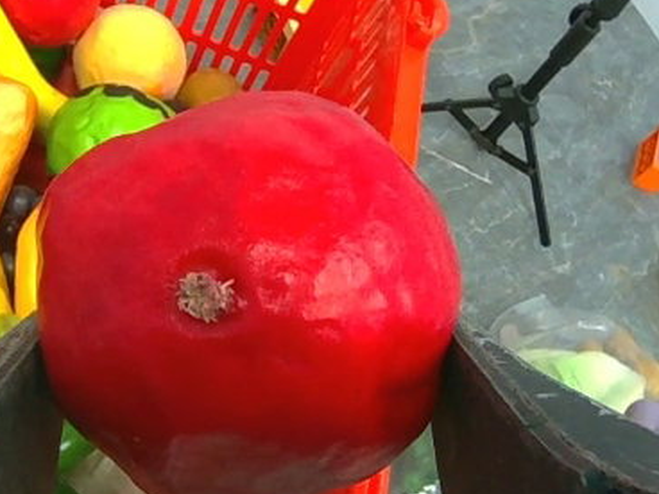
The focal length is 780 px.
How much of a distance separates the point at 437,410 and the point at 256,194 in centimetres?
5.2

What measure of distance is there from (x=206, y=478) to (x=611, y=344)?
0.540m

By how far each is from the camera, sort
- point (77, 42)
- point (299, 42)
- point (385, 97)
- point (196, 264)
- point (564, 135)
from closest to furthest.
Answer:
point (196, 264), point (385, 97), point (77, 42), point (299, 42), point (564, 135)

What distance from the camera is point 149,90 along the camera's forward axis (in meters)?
0.498

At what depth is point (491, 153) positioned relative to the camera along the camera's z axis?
0.714 meters

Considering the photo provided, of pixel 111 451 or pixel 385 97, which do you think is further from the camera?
pixel 385 97

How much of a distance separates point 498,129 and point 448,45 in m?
0.133

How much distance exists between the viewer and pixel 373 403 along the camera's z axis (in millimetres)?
112

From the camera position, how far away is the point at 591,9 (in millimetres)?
580

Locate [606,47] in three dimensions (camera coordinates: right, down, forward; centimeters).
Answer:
(30.2, -22.1, 87.8)

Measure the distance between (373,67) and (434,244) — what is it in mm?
287

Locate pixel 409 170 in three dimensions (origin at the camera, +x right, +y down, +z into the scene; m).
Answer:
(0.013, -0.013, 0.129)

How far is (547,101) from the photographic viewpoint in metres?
0.785

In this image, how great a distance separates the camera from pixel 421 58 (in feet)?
1.215

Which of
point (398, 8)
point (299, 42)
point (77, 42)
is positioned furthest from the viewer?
point (299, 42)

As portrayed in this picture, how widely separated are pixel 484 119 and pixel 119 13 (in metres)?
0.356

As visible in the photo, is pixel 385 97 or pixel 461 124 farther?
pixel 461 124

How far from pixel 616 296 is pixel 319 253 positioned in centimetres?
63.0

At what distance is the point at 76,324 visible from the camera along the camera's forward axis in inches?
4.36

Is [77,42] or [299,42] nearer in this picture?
[77,42]

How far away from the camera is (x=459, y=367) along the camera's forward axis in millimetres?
121

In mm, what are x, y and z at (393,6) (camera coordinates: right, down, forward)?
(32, -123, 398)

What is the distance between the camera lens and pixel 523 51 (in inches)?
32.07
